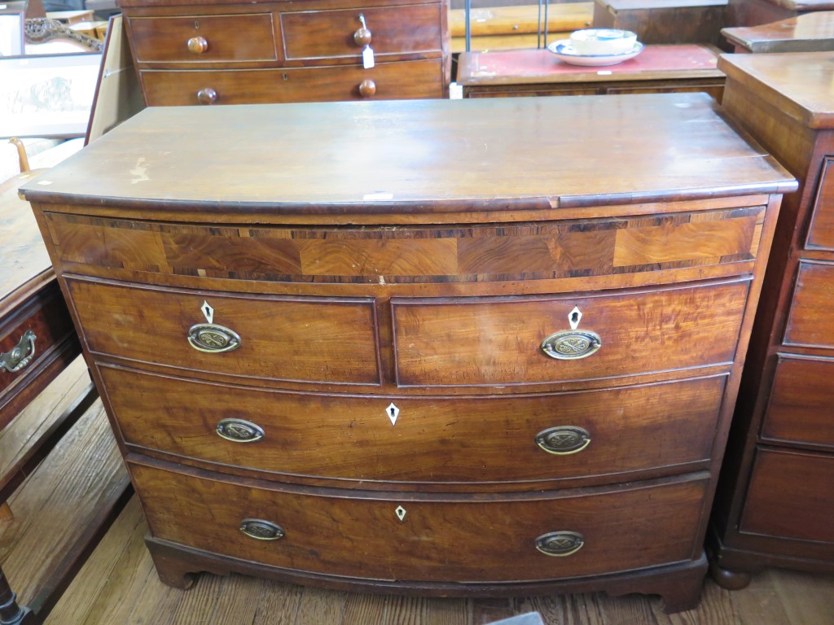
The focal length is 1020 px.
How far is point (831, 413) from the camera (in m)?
1.70
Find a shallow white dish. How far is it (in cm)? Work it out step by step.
Pixel: (590, 59)
Endpoints: (547, 48), (638, 54)
Size in the image = √((638 − 547)² + (54 − 48)²) = 91 px
Physical size ≈ 23.2 cm
Depth = focal length × physical size / size in the image = 1020 × 23.2 / 91 = 260.0 cm
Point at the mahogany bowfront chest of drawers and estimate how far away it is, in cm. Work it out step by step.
Pixel: (422, 334)
Endpoints: (77, 321), (743, 351)
Size in the image = √((743 − 77)² + (351 − 321)²) = 667 px
Physical size ≈ 107.0 cm
Depth = focal length × physical size / size in the image = 1020 × 107.0 / 667 = 163.6 cm
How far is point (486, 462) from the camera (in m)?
1.70
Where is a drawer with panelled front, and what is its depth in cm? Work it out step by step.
Pixel: (419, 430)
Endpoints: (118, 420), (708, 440)
Size in the image = √((708 − 118)² + (440 − 420)²) = 590 px
Physical size ≈ 98.5 cm
Depth = focal length × physical size / size in the image = 1020 × 98.5 / 590 = 170.3 cm
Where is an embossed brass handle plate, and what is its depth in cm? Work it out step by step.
Pixel: (571, 344)
Endpoints: (542, 347), (601, 341)
Size in the image = √((601 − 542)² + (347 − 341)²) = 59 px
Physical size ≈ 9.3 cm
Depth = focal length × physical size / size in the image = 1020 × 9.3 / 59 = 160.8 cm
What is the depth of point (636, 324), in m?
1.56
